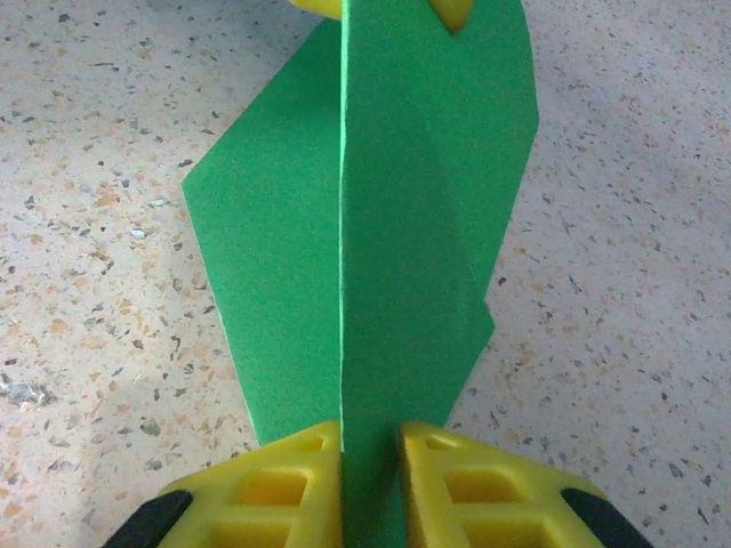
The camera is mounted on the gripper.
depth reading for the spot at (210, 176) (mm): 134
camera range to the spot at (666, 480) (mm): 124
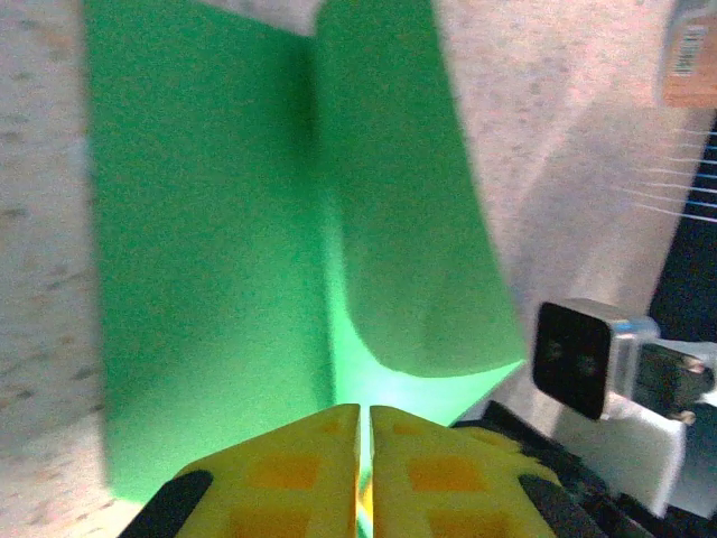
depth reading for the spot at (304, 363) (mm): 125
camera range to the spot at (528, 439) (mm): 191
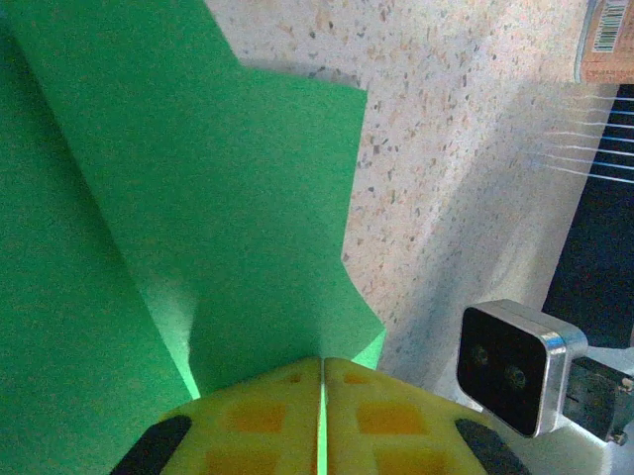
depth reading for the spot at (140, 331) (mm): 66
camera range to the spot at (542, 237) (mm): 380
